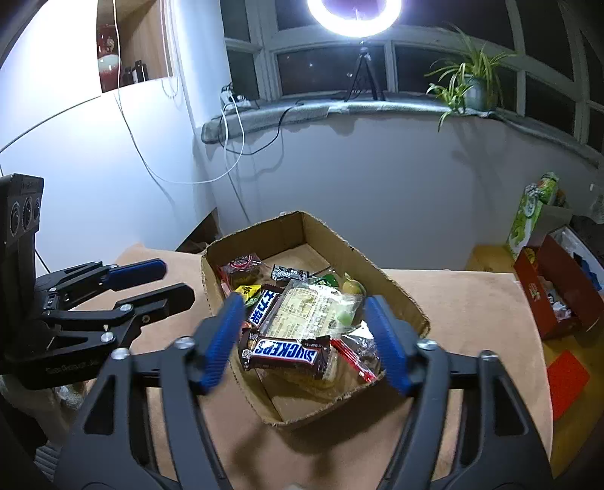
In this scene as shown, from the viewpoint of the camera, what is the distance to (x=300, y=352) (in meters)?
0.176

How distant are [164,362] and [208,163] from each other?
79.6 cm

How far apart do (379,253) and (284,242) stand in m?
0.503

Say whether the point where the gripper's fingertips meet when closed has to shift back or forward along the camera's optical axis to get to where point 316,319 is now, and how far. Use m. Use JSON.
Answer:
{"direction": "forward", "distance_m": 0.094}

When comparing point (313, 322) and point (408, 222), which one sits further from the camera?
point (408, 222)

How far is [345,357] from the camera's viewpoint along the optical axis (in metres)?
0.186

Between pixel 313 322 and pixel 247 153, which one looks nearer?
pixel 313 322

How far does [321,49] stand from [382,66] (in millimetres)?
359

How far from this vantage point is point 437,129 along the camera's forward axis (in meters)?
0.495

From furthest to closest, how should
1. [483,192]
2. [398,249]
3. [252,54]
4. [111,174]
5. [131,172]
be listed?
[252,54] → [398,249] → [483,192] → [131,172] → [111,174]

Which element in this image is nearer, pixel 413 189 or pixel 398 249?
pixel 413 189

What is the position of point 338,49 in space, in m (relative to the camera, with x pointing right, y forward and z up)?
(0.194, 0.979, 1.063)

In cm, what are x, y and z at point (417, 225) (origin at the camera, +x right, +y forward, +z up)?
(36.3, 67.8, 4.0)

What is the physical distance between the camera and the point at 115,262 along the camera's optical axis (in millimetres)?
424

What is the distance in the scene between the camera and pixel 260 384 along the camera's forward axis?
0.655 ft

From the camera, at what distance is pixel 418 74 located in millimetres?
938

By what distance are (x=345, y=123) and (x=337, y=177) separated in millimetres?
162

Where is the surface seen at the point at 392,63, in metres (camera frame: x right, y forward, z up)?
(0.489, 0.937, 0.958)

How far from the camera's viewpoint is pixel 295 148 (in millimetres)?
642

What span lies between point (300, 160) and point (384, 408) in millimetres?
632

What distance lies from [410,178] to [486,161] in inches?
9.98

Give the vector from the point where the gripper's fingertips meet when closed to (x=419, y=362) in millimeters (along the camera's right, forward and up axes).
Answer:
(40, -63, -8)

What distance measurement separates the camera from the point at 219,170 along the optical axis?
0.748 meters

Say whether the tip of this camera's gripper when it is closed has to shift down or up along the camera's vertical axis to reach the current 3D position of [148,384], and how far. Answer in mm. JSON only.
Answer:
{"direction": "down", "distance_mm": 17}

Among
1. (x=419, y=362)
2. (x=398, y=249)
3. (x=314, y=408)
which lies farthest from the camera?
(x=398, y=249)

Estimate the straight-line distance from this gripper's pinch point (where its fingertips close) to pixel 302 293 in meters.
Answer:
0.130

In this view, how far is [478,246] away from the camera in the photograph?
0.655 m
